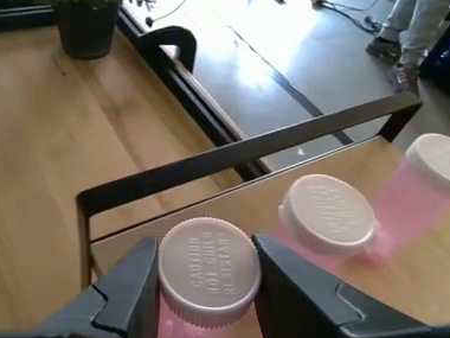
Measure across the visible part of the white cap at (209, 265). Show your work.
Physical size: about 2.7 cm
Opposite edges: (209, 218), (209, 326)
Size in pixels = 326 - 218 = 108 px
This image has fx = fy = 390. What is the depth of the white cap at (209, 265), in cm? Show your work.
Distance from the camera = focal length * physical size / size in pixels = 390 * 2.7 / 108 = 9.8 cm
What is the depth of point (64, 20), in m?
0.451
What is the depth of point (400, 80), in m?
2.256
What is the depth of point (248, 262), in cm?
9.4
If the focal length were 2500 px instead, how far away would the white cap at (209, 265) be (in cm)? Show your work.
Distance from the camera = focal length * physical size / size in pixels = 2500 * 2.7 / 108 = 62.5 cm
